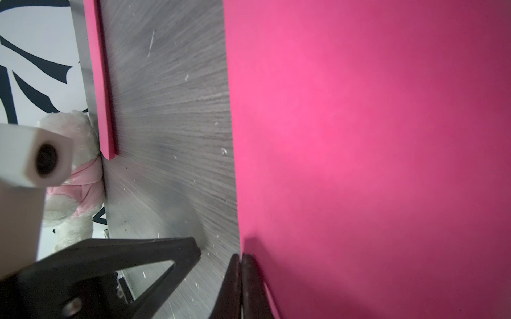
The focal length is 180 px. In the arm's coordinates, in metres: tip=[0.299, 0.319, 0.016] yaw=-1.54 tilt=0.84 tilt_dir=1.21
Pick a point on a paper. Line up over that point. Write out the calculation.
Paper: at (359, 137)
Going straight down, the gripper lands at: (248, 262)
Gap right in the picture ~ 0.046 m
Gap up in the picture ~ 0.064 m
Picture right, in the arm's axes = (cos(yaw), sin(yaw)) = (cos(-1.54), sin(-1.54)) = (0.031, -1.000)
Picture up, in the arm's axes = (-sin(yaw), cos(yaw)) = (1.000, 0.031)
Move = gap right * picture right + gap up * picture up = 0.046 * (0.031, -1.000) + 0.064 * (1.000, 0.031) = (0.065, -0.044) m
Goal = tip + move = (0.299, 0.319) + (0.065, -0.044) = (0.364, 0.275) m
Length of the move = sqrt(0.065**2 + (-0.044)**2) = 0.078 m
Lined up already (within 0.02 m)? 0.078 >= 0.02, so no
